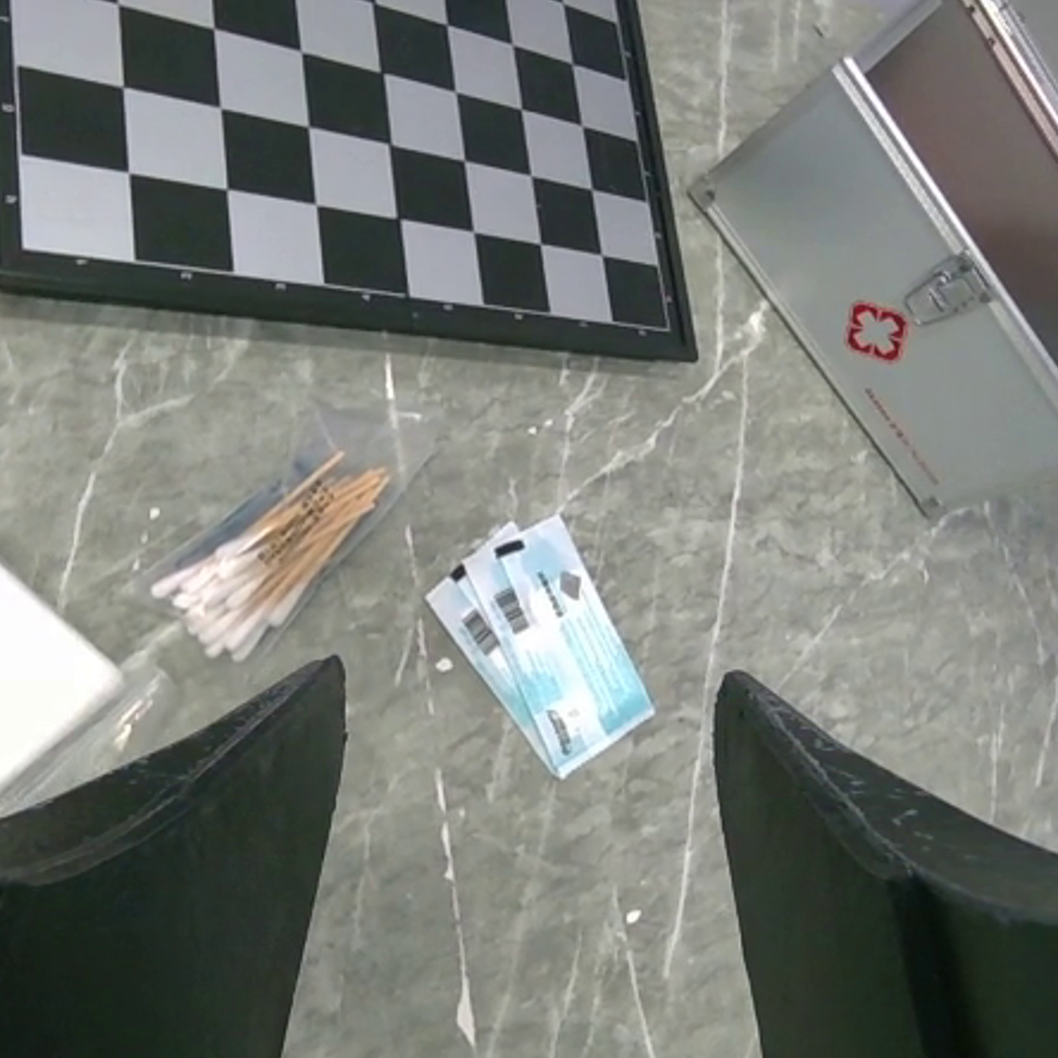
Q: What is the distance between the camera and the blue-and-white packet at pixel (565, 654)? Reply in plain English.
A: The blue-and-white packet at pixel (565, 654) sits 418 millimeters from the camera.
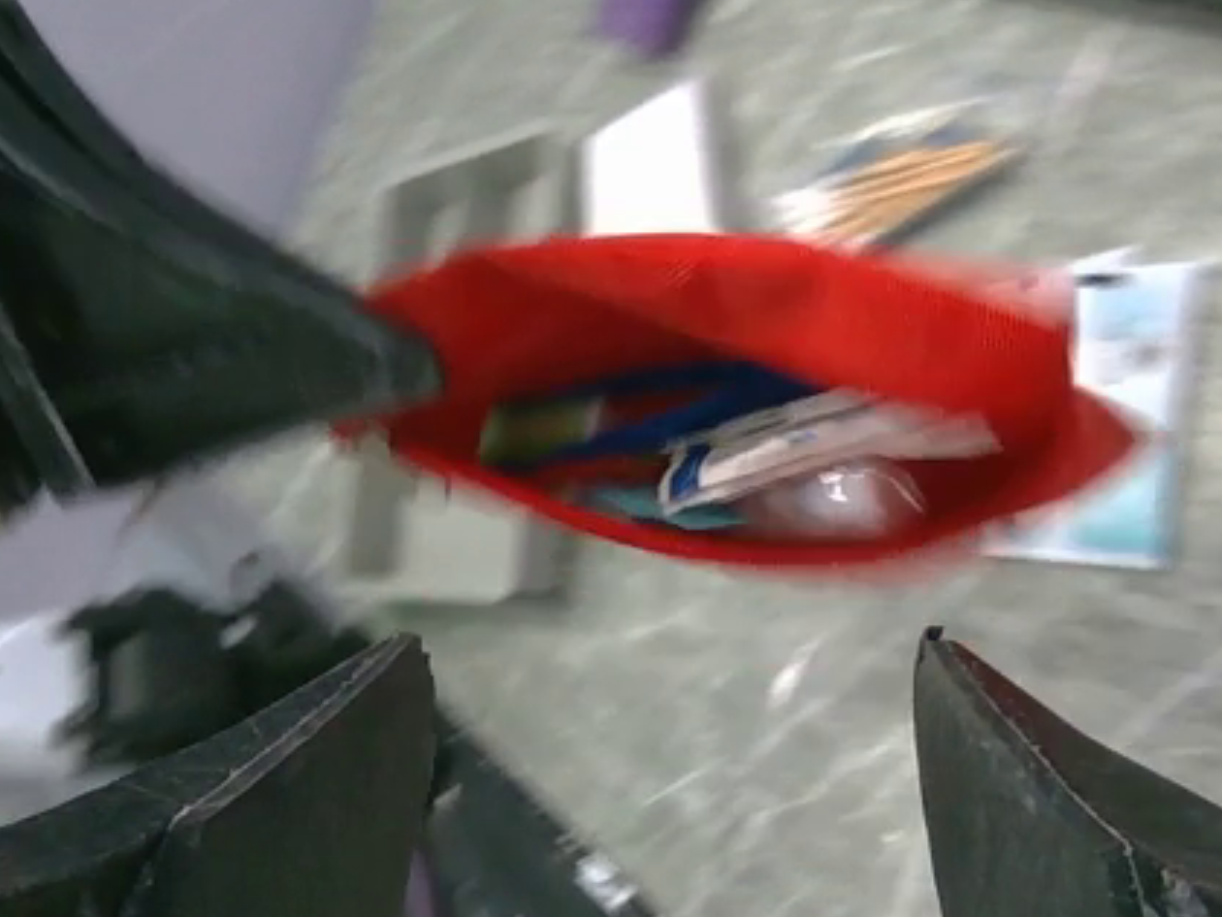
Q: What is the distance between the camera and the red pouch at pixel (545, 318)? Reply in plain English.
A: The red pouch at pixel (545, 318) sits 259 millimeters from the camera.
